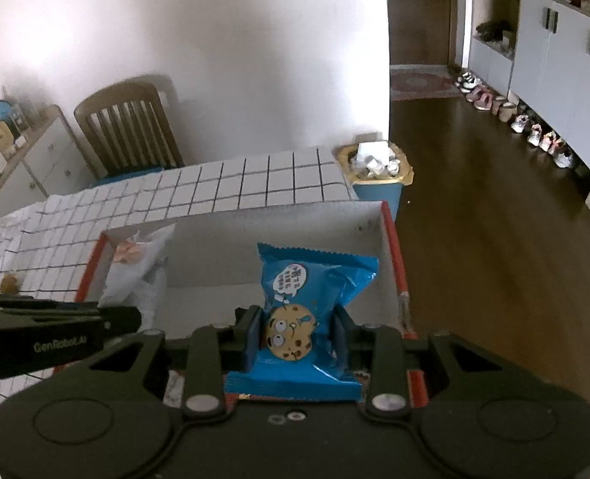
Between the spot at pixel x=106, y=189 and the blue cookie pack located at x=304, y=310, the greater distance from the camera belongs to the spot at pixel x=106, y=189.
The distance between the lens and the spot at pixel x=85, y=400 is 1.9 inches.
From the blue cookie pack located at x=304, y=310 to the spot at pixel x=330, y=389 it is 1.3 inches.
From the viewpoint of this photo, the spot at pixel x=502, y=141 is 64.1 inches away.
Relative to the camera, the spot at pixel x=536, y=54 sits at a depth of 49.8 inches.
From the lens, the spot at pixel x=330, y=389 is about 4.6 inches away.
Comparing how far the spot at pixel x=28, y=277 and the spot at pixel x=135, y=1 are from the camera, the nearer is the spot at pixel x=28, y=277.
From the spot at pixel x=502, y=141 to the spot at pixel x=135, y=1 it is 81.2 inches.
